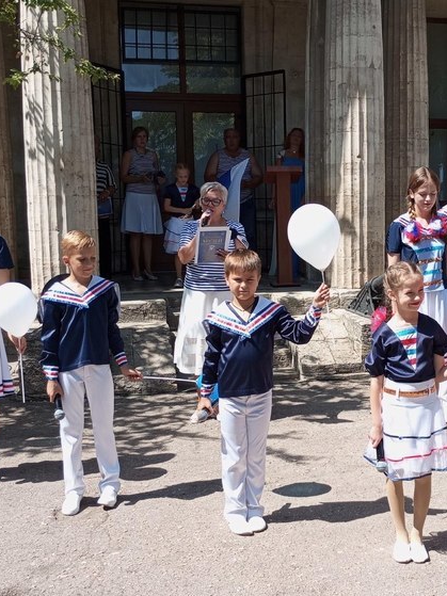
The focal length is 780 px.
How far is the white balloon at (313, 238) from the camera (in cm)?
409.8
